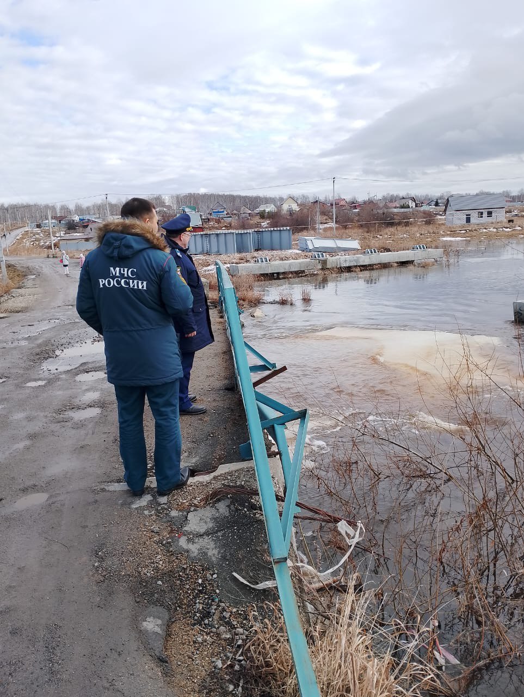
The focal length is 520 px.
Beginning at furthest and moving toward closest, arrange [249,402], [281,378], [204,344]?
1. [281,378]
2. [204,344]
3. [249,402]

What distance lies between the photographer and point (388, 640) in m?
2.63

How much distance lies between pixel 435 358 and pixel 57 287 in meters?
14.8

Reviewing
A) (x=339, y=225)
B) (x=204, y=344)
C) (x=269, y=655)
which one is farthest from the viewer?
(x=339, y=225)

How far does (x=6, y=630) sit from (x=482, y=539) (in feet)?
9.94

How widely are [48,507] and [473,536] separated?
2.89 meters

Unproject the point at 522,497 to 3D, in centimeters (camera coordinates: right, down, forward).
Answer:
(176, 101, 350)

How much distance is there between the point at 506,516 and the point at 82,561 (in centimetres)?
262

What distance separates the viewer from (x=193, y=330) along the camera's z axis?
4.58m

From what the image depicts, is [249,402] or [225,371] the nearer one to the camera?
[249,402]

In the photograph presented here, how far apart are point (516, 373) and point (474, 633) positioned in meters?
5.63

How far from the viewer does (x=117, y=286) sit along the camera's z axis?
3.18 m

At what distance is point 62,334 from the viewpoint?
9.96 m

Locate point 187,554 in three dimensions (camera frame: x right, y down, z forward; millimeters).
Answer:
(-422, 1166, 2928)

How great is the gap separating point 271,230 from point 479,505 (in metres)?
34.6

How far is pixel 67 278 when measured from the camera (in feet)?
73.3

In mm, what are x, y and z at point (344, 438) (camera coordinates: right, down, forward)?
(884, 969, 5566)

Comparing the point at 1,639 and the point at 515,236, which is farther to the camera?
the point at 515,236

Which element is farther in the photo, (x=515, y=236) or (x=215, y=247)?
(x=515, y=236)

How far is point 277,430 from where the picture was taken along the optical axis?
10.3ft

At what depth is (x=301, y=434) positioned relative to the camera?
3.05m

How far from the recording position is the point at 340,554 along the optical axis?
3.56 meters

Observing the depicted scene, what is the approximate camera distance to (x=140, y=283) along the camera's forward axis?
3172mm
